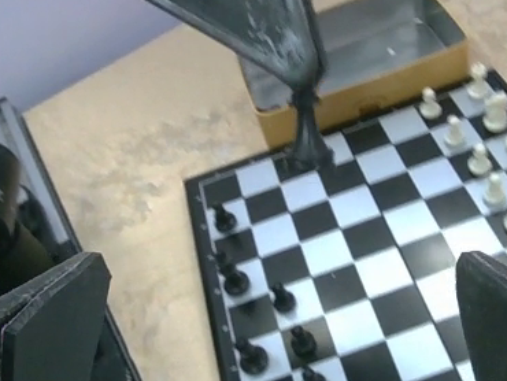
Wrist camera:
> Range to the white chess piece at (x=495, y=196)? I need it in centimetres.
41.7
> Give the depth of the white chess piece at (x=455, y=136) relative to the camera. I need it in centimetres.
45.9
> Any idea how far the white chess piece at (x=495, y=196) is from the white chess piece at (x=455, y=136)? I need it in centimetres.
6.5
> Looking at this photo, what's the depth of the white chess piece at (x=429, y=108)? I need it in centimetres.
48.5
